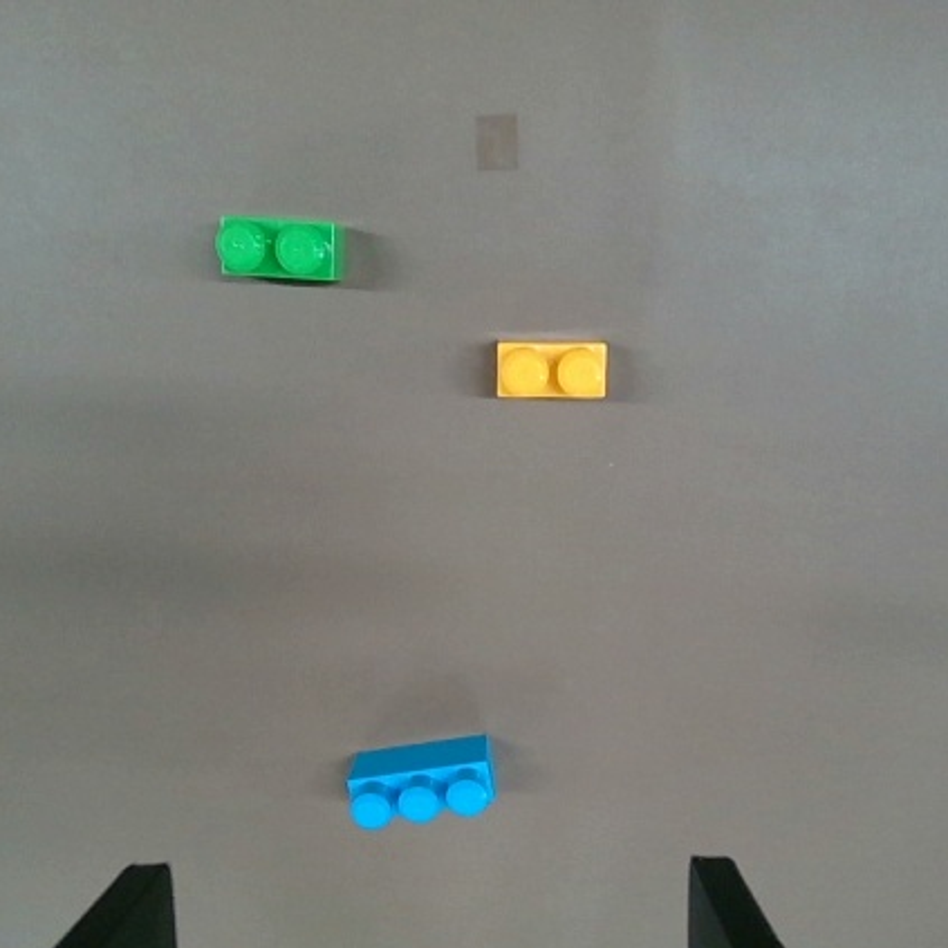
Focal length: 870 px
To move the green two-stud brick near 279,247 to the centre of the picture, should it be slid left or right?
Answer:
Right.
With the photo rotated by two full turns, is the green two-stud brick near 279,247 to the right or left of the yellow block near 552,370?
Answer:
Left.
